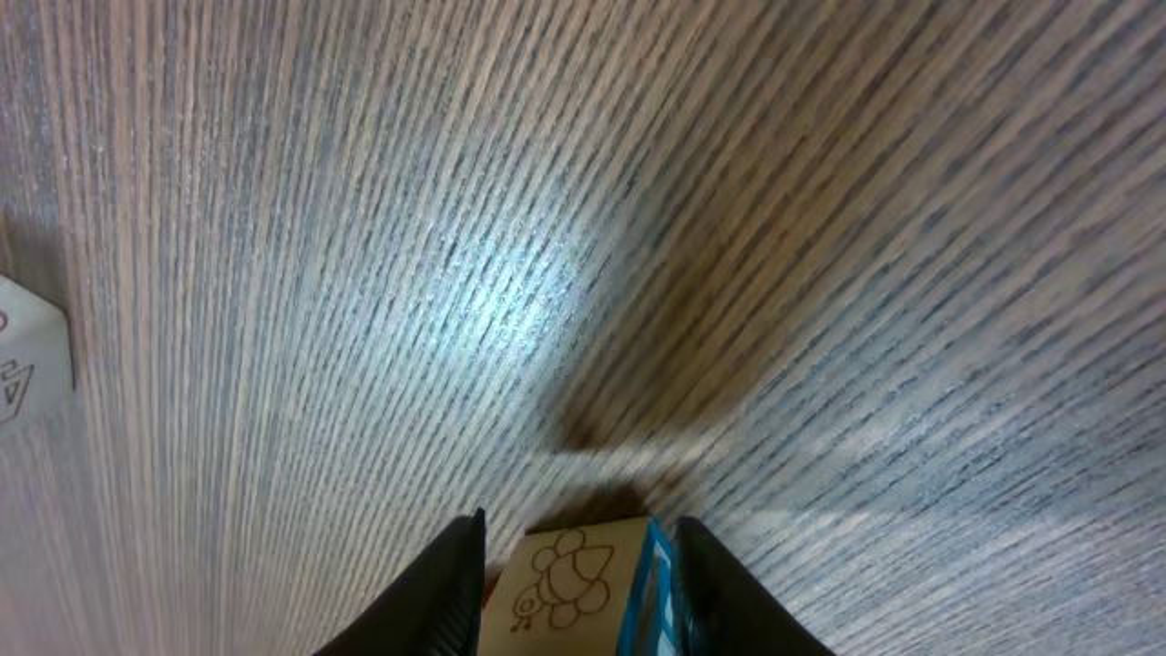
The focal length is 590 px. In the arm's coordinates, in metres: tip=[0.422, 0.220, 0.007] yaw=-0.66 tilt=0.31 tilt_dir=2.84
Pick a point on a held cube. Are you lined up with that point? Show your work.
Held cube: at (569, 580)
Where the gripper would land: (601, 475)
Error right in the image ≈ -0.001 m
Error up in the image ≈ -0.012 m
Image right, in the arm's axes = (cos(yaw), sin(yaw)) = (cos(-0.66), sin(-0.66)) = (0.790, -0.613)
Image up, in the arm's axes = (-sin(yaw), cos(yaw)) = (0.613, 0.790)
Move = error right * image right + error up * image up = -0.001 * (0.790, -0.613) + (-0.012) * (0.613, 0.790) = (-0.008, -0.009) m
Goal = tip + move = (0.422, 0.220) + (-0.008, -0.009) = (0.414, 0.211) m
Distance to move = sqrt((-0.008)^2 + (-0.009)^2) = 0.012 m
Lined up (within 0.02 m)? 0.012 < 0.02, so yes
